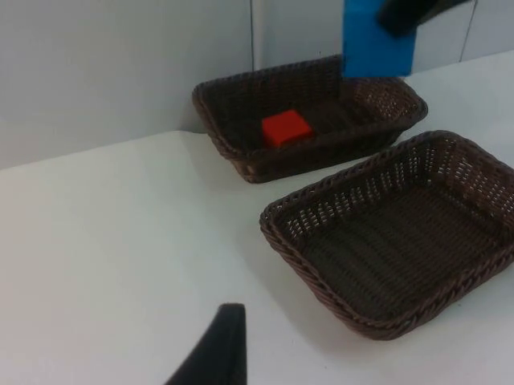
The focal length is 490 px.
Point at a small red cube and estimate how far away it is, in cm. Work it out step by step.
Position in the image: (286, 127)
Edge pixels: (263, 134), (305, 122)
Size in the image = √((305 − 263)² + (134 − 122)²) = 44 px
Actual size ≈ 5.6 cm
Depth = focal length × actual size / size in the image = 490 × 5.6 / 44 = 62.4 cm
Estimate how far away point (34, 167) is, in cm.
68.5
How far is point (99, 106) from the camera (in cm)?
67.3
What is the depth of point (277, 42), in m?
0.720
